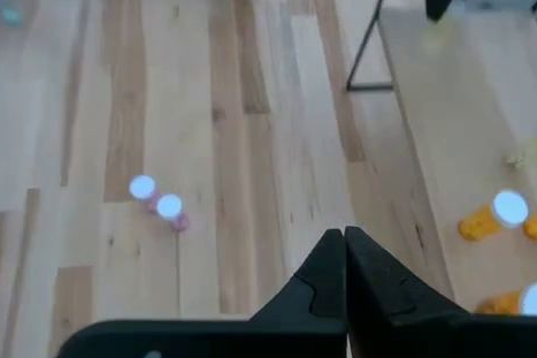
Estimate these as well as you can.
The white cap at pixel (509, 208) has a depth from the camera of 27.5 centimeters.
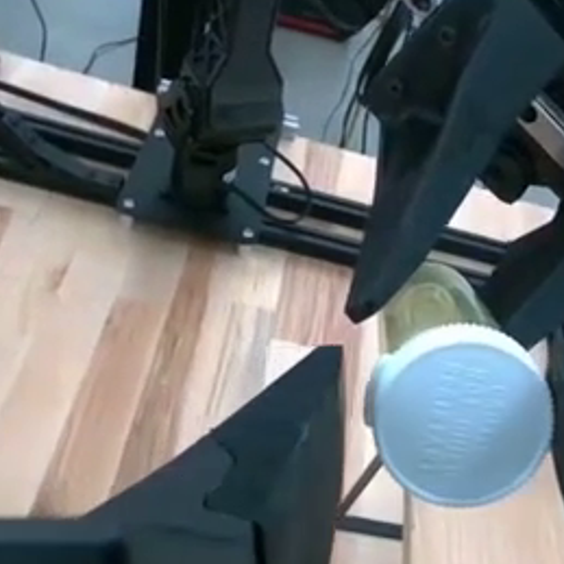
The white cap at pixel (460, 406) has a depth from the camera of 10.3 centimeters.
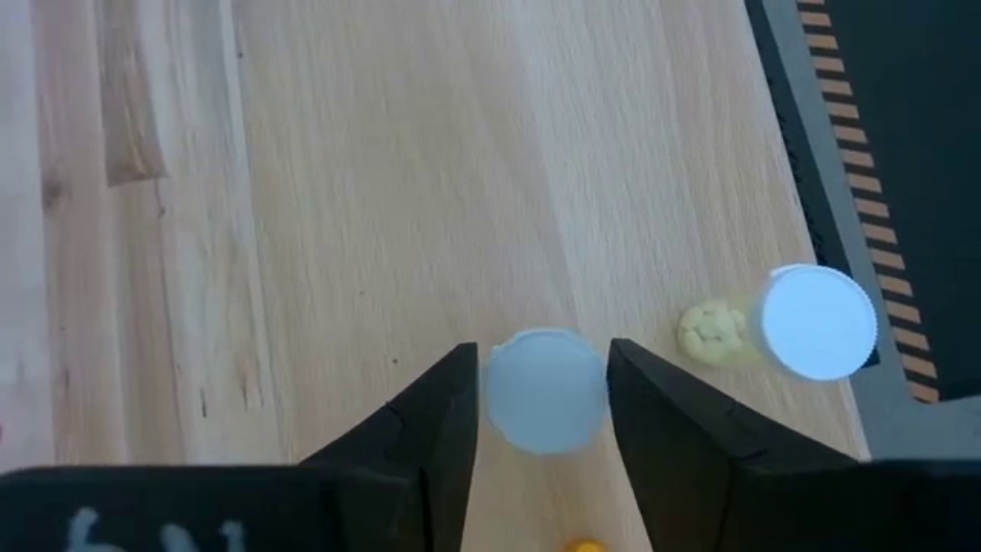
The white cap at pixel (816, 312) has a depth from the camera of 11.3 centimeters.
